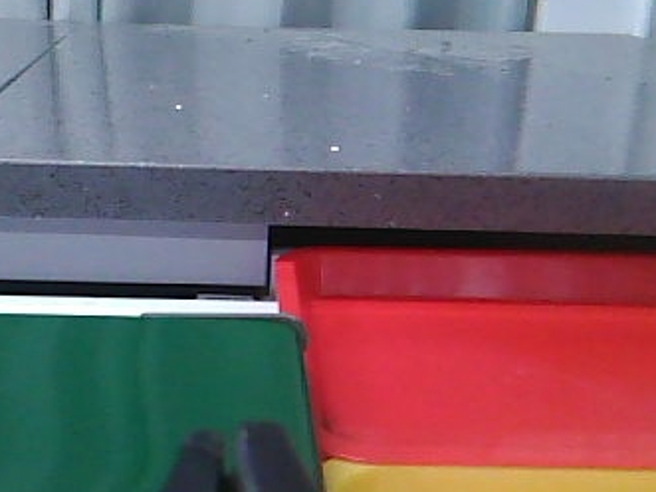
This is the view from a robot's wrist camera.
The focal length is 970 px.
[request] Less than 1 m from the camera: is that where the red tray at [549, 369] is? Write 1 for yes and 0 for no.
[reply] 1
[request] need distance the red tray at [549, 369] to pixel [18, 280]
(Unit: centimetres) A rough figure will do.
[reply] 35 cm
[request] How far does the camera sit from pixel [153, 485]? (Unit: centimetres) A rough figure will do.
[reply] 34 cm
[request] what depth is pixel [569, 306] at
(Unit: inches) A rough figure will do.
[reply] 26 in
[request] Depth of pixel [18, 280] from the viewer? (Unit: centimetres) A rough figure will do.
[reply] 65 cm
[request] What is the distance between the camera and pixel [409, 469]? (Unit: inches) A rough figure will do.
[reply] 17 in
